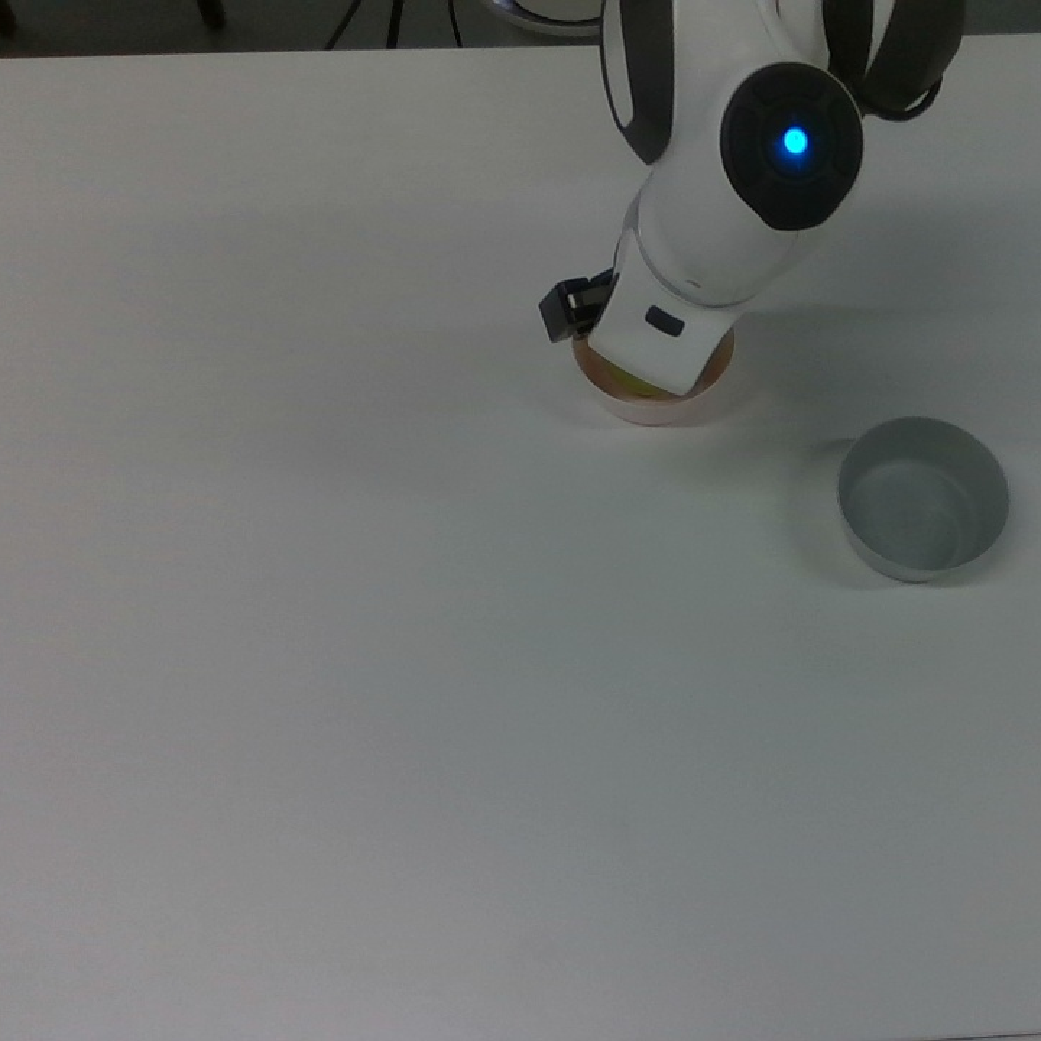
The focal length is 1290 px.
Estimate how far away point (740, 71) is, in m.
0.57
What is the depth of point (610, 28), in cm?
64.6
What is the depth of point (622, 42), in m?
0.61
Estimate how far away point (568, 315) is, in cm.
80.0
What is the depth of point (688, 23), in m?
0.60
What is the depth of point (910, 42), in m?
0.64
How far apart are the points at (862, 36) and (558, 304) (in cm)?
26.6
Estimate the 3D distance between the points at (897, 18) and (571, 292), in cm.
26.4
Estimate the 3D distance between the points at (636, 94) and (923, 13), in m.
0.15
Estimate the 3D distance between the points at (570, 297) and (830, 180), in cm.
25.6
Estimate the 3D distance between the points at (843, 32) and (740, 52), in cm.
7.1
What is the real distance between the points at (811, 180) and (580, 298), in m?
0.25
